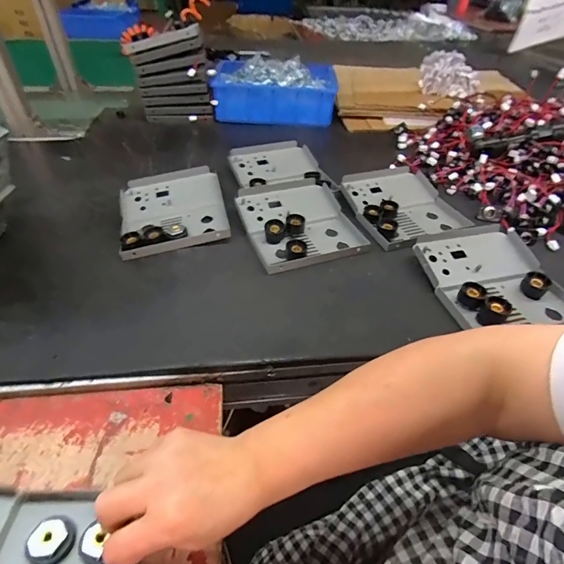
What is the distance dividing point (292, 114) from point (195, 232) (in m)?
0.497

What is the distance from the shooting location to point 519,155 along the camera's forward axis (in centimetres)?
70.1

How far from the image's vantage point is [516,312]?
1.534 ft

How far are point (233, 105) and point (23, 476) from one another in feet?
2.729

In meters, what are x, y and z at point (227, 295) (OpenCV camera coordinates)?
(-0.070, 0.018, 0.478)

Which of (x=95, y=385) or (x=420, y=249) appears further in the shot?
(x=420, y=249)

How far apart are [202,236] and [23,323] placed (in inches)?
9.51

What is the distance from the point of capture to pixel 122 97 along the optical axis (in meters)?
1.067

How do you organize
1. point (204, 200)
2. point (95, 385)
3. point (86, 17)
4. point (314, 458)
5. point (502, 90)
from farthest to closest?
1. point (86, 17)
2. point (502, 90)
3. point (204, 200)
4. point (95, 385)
5. point (314, 458)

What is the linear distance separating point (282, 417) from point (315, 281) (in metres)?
0.238

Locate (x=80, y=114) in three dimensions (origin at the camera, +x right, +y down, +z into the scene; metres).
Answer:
(-0.578, -0.479, 1.069)

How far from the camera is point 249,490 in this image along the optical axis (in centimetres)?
25.2

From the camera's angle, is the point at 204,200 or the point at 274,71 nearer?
the point at 204,200

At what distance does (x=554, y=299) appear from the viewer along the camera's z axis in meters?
0.481

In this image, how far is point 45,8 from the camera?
96.8 centimetres

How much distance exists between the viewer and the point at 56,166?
0.764 m

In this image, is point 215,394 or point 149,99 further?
point 149,99

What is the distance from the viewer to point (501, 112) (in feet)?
2.526

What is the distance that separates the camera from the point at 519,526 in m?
0.183

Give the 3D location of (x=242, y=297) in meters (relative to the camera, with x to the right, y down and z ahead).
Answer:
(-0.051, 0.020, 0.474)

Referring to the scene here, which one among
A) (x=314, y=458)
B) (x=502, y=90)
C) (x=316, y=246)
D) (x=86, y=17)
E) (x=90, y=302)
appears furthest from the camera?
(x=86, y=17)

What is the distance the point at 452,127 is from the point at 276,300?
61.6 centimetres

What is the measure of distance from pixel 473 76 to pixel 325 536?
1.068 meters
